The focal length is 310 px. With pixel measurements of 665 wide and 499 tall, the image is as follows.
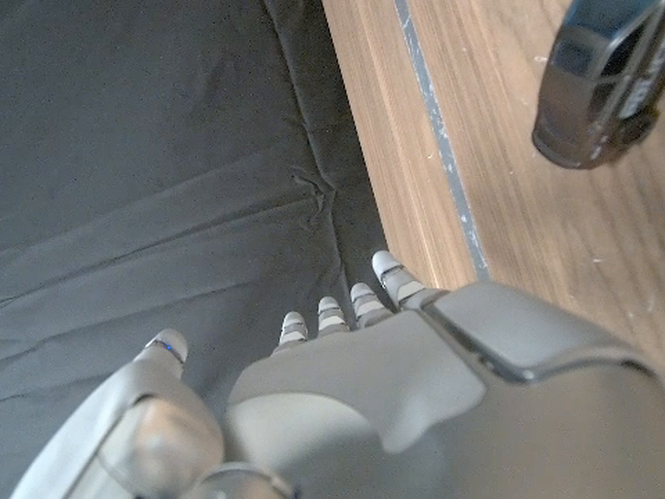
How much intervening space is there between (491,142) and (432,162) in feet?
0.279

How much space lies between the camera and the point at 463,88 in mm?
217

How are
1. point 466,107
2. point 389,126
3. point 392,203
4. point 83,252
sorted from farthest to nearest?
point 83,252 → point 392,203 → point 389,126 → point 466,107

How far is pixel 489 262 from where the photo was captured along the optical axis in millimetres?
240

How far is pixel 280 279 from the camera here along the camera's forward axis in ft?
1.696

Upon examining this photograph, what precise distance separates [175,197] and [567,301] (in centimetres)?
55.0

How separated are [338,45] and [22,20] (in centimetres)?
69.6

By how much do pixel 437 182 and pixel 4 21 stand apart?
0.951m

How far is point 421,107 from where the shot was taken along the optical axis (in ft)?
0.927

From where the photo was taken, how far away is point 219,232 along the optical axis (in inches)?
20.60

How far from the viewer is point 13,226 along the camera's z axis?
525mm

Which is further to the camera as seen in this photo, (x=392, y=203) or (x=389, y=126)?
(x=392, y=203)

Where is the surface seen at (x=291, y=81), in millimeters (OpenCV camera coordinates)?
(-78, -279, 560)

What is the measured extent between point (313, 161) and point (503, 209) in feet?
1.250

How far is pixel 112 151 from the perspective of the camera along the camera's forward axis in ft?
1.774

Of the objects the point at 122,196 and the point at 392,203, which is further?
the point at 122,196

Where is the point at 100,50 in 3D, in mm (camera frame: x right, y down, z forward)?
(-472, -372, 570)

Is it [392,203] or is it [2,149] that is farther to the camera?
[2,149]

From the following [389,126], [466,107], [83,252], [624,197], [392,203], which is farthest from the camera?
[83,252]

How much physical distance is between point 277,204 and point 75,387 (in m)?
0.474

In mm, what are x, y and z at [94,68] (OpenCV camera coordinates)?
(-481, -337, 565)

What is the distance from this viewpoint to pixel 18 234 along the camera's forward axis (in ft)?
1.715

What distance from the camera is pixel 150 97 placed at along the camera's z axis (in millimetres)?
554
